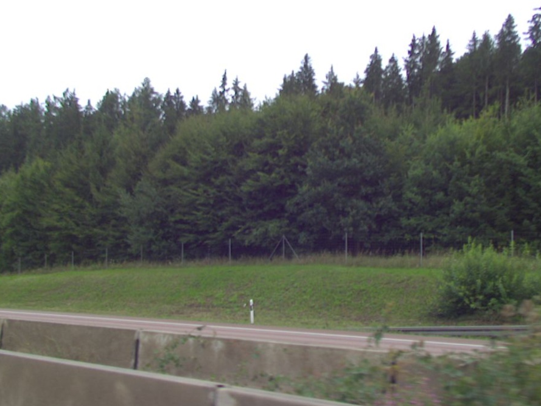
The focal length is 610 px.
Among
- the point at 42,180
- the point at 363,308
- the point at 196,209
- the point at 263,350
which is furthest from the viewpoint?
the point at 42,180

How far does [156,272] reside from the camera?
4579 centimetres

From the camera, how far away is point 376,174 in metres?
39.3

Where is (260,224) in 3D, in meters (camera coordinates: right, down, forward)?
(-0.73, 1.50, 42.82)

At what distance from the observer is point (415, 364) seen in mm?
11363

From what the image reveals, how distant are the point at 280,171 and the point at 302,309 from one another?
13533 mm

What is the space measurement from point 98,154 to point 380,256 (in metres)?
33.3

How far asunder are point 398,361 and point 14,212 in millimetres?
63415

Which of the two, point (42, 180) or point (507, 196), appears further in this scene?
point (42, 180)

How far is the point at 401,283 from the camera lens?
100 feet

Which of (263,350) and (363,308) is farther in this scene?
(363,308)

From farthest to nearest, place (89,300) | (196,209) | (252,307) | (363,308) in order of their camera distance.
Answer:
(196,209)
(89,300)
(252,307)
(363,308)

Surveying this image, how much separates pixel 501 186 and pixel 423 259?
6.19 meters

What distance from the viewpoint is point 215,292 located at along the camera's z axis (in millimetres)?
37192

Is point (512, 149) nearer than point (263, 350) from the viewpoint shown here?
No

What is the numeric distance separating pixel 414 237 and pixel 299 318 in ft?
36.8

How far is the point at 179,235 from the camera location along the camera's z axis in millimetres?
48619

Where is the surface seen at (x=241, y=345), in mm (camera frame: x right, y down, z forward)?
(-750, 3484, 15059)

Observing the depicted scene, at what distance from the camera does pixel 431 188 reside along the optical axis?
38.4m

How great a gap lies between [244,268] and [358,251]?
7.86 meters

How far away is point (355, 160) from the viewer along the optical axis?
41051 mm

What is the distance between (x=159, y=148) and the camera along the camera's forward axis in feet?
172

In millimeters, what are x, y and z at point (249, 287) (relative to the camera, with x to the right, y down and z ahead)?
(-1289, 4908, 36228)
